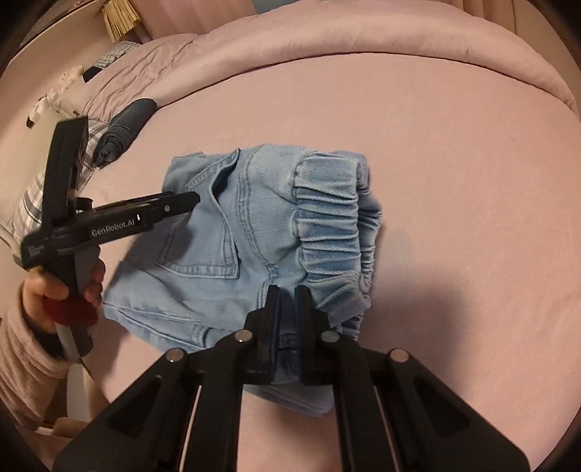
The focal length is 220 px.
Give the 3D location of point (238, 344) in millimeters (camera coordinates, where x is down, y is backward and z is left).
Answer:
(35, -71, 19)

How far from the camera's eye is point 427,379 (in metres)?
0.052

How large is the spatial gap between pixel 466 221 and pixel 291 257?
12.9cm

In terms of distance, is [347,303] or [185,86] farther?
[185,86]

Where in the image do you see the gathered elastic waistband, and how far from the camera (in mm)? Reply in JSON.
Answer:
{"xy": [334, 214], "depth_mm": 110}

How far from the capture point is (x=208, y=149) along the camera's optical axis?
0.949 feet

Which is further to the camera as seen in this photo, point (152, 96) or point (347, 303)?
point (152, 96)

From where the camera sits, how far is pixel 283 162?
12.3cm

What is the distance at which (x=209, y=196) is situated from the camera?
0.161m

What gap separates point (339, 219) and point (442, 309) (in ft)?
0.276

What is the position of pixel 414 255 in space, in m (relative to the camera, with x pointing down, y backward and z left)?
(0.009, -0.134, -0.077)

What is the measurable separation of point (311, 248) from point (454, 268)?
0.096m

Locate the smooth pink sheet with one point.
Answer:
(472, 182)

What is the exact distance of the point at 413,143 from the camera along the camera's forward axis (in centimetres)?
18.1

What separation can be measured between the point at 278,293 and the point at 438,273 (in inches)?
3.90

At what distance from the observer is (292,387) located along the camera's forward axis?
3.99 inches

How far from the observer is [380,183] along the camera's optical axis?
169 millimetres

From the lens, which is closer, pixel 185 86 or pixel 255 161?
pixel 255 161

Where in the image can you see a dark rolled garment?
(124,131)

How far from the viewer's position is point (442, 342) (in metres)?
0.103
